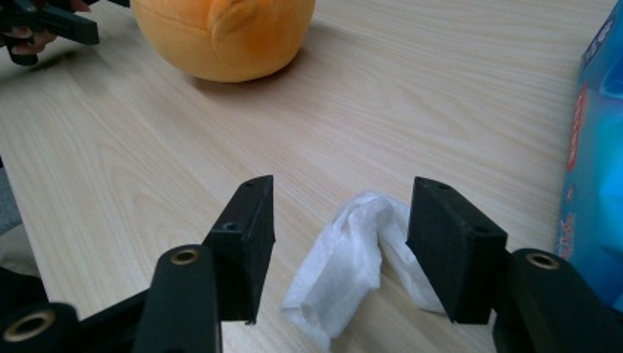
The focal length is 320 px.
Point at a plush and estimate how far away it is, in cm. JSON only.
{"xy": [229, 40], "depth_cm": 21.1}
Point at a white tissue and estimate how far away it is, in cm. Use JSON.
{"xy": [338, 275], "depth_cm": 13.9}
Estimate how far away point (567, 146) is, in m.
0.178
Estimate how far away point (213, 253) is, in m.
0.071
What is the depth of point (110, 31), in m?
0.414
